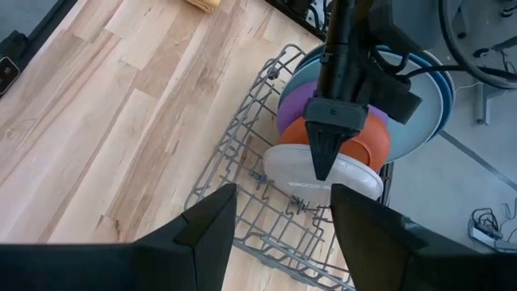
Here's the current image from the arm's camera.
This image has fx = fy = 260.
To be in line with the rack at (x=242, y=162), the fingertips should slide 1.7in left.
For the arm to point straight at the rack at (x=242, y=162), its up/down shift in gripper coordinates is 5.9in down.
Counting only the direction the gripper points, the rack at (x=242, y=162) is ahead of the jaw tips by 14.3in.
